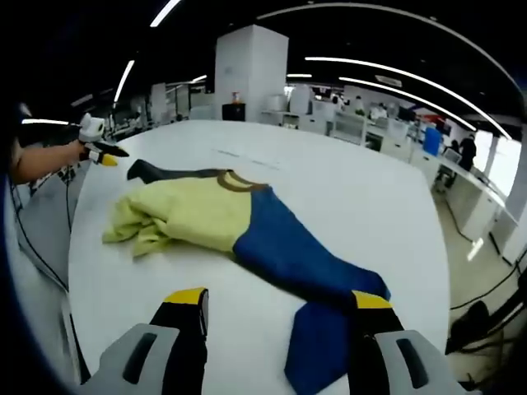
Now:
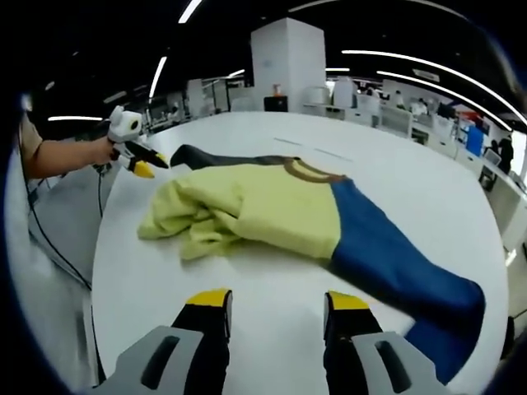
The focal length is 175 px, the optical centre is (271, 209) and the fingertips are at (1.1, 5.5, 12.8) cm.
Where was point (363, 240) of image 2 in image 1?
[264, 238]
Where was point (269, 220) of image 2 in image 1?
[190, 224]
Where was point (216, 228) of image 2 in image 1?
[155, 231]
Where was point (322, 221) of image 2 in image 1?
[233, 224]
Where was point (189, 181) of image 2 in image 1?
[139, 197]
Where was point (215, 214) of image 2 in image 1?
[154, 221]
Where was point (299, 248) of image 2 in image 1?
[211, 244]
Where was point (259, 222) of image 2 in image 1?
[182, 226]
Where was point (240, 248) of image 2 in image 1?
[173, 246]
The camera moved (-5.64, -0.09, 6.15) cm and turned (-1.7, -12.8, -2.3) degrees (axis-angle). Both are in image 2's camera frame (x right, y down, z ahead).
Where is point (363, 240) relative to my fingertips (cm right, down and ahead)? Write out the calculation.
Match in image 1: (264, 238)
Lens distortion: too large to triangulate
Estimated depth ≈ 16.2 cm
Right of the camera ≈ 9.6 cm
Down from the camera ≈ 3.2 cm
Offset = (right, down, depth) − fingertips = (9.6, 3.2, 16.2) − (1.1, 5.5, 12.8) = (8.5, -2.3, 3.4) cm
Between the fingers? no
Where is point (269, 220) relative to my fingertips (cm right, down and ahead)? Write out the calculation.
Match in image 1: (190, 224)
Lens distortion: too large to triangulate
Estimated depth ≈ 16.5 cm
Right of the camera = (x − centre x) × depth ÷ focal length = (269 − 271) × 16.5 ÷ 175 = -0.2 cm
Down from the camera = (y − centre y) × depth ÷ focal length = (220 − 209) × 16.5 ÷ 175 = 1.0 cm
Offset = (right, down, depth) − fingertips = (-0.2, 1.0, 16.5) − (1.1, 5.5, 12.8) = (-1.3, -4.5, 3.7) cm
Between the fingers? no
